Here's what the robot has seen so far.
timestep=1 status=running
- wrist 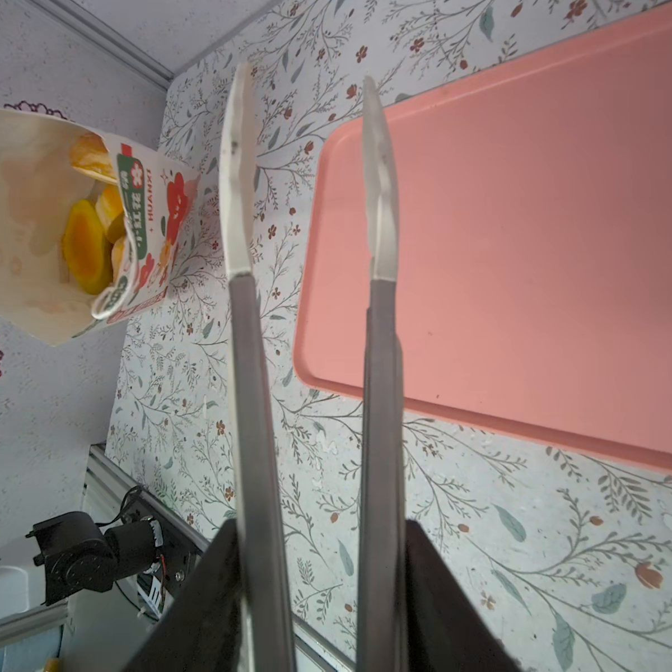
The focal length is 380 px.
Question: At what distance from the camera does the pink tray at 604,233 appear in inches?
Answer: 9.9 inches

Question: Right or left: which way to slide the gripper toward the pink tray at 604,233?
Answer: Right

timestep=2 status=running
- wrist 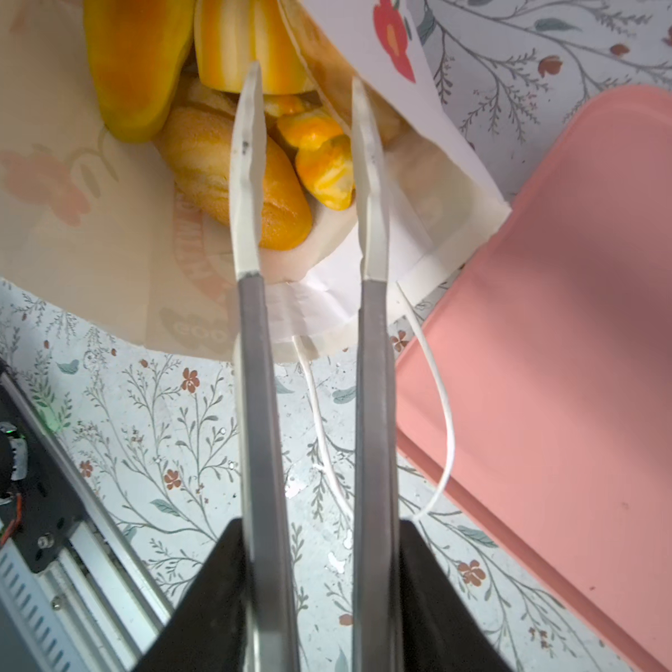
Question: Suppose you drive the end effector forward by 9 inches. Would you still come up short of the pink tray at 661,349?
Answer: No

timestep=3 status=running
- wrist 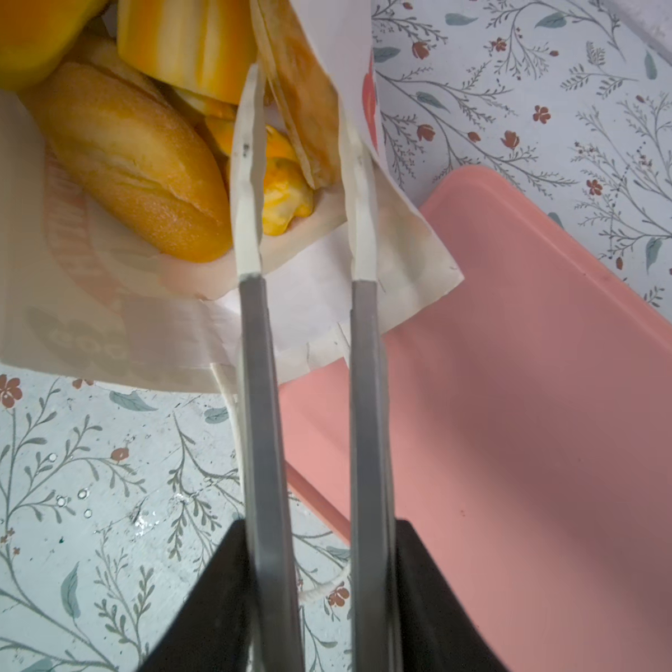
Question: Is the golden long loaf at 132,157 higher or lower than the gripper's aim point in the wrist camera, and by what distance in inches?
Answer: 2.9 inches up

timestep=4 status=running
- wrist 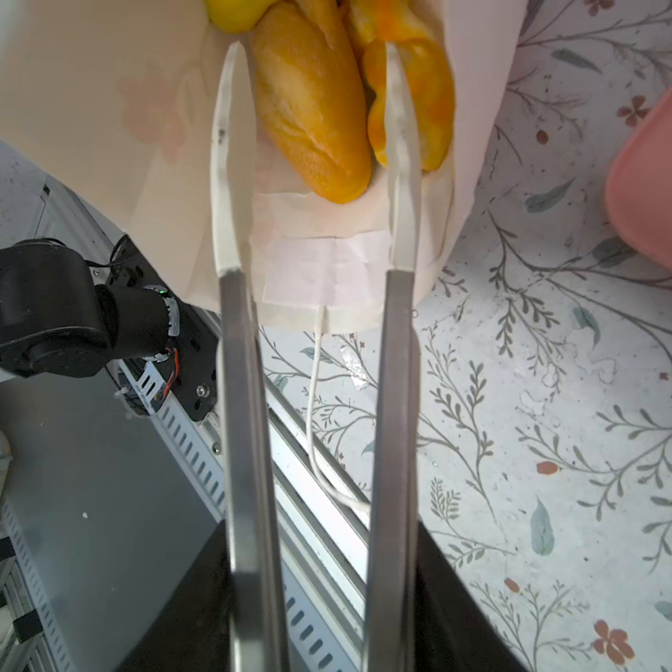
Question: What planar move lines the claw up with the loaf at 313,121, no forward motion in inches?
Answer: 0.1 inches left / 3.5 inches up

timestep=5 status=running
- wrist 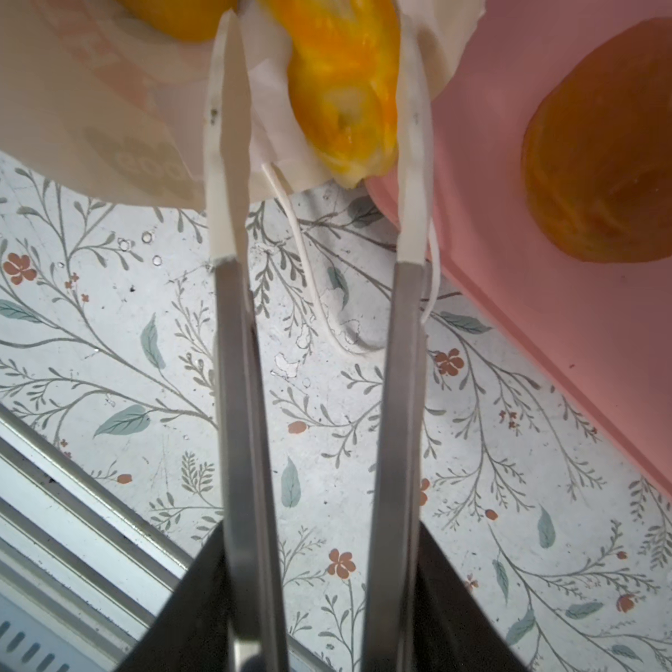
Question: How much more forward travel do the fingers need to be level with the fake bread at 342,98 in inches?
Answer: 3.7 inches

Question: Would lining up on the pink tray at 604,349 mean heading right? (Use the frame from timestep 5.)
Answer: Yes

